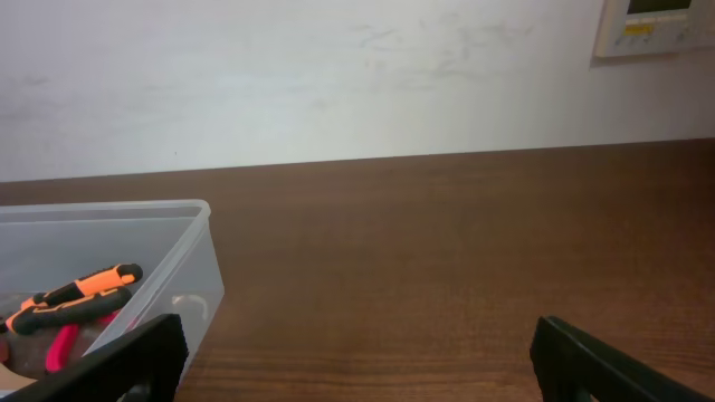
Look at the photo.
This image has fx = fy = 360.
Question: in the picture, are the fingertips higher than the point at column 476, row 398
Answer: Yes.

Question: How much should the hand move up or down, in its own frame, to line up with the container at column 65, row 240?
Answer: Down 112 mm.

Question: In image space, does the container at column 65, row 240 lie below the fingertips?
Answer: No.

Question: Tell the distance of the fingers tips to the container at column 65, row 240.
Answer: 384 mm.

